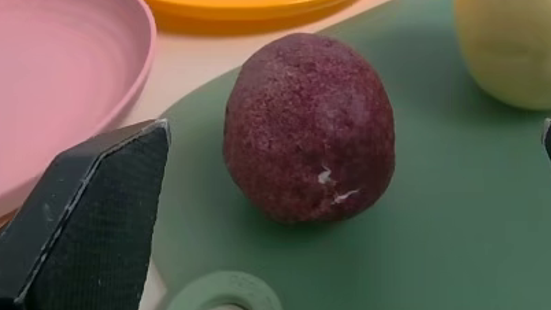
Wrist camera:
Question: Determine the physical width of the dark red-purple fruit. Use a full sentence.
Answer: Measured across, the dark red-purple fruit comes to 51 mm.

Question: What distance is the dark red-purple fruit from the camera at? Use a full sentence.
Answer: Along the camera's viewing axis, the dark red-purple fruit is 152 mm out.

Question: I'm wondering how far the dark red-purple fruit located at (x=310, y=115) is from the pink plate located at (x=4, y=62). Use a full sentence.
Answer: The pink plate located at (x=4, y=62) and the dark red-purple fruit located at (x=310, y=115) are 178 mm apart.

